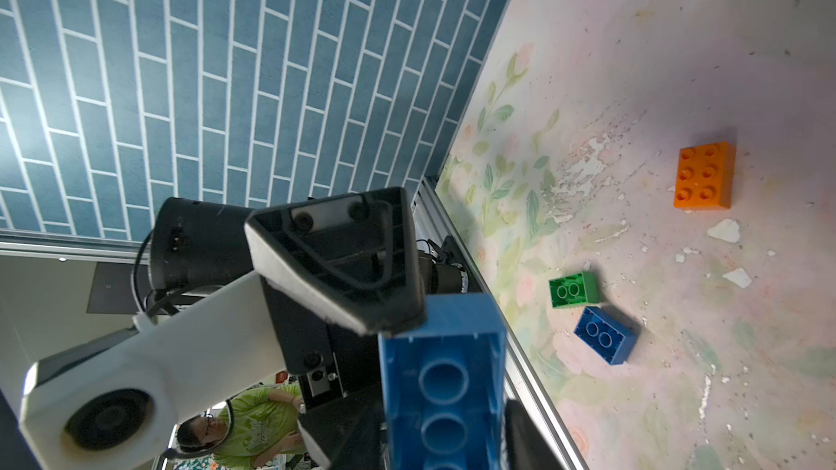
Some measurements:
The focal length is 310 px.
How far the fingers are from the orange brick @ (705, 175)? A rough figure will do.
Roughly 29cm.

